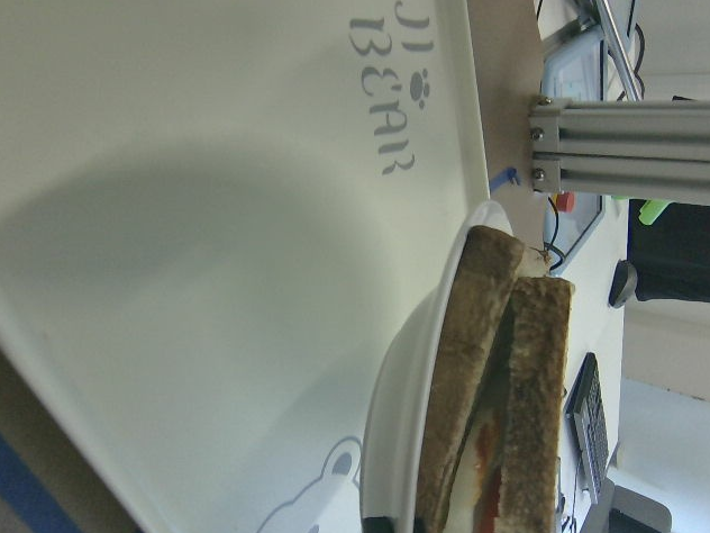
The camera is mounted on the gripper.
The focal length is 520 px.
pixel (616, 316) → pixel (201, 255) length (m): 1.209
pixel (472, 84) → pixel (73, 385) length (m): 0.255
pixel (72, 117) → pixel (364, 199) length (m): 0.141
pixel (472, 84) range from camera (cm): 30.5
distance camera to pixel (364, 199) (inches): 10.3
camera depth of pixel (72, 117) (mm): 152
